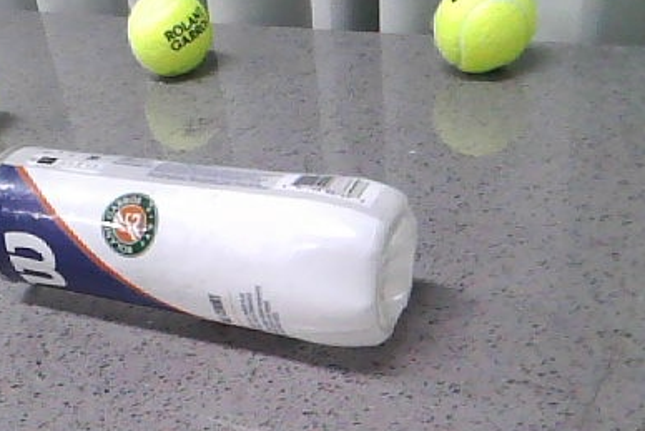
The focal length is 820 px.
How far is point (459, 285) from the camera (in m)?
0.395
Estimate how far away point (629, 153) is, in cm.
47.1
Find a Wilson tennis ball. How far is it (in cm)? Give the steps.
Location: (168, 25)
Endpoints: (128, 31), (211, 31)
Size in pixels = 211 - 128 = 83 px
Actual size ≈ 6.6 cm
Depth = focal length · actual size / size in pixels = 820 · 6.6 / 83 = 65.2 cm
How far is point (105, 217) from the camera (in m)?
0.367
